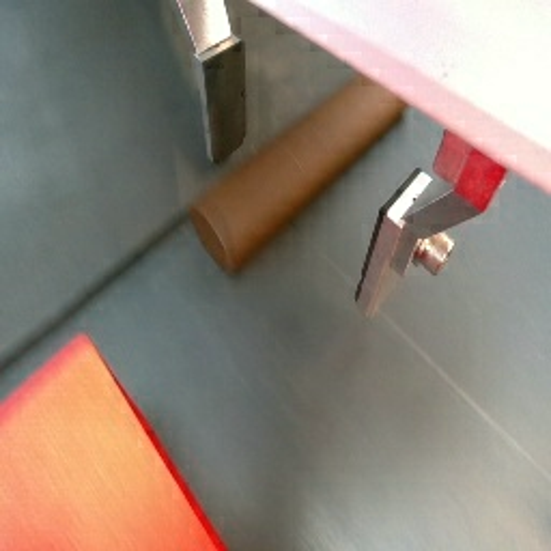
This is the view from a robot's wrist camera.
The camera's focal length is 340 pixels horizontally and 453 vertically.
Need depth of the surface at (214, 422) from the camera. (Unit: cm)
13.3 cm
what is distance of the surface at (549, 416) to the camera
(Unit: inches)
5.3 in
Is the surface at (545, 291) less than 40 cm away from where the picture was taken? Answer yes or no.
yes
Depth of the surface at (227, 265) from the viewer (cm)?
15.5 cm
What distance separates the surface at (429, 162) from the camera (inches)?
8.0 in
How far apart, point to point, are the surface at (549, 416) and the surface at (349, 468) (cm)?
8.4 cm
